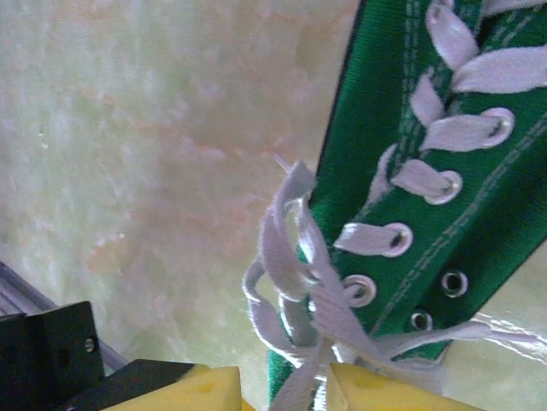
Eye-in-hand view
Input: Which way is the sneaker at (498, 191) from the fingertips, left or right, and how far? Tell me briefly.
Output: Something like 5.5 centimeters to the right.
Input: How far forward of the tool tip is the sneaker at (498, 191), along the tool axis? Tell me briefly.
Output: Close to 2.5 centimeters.
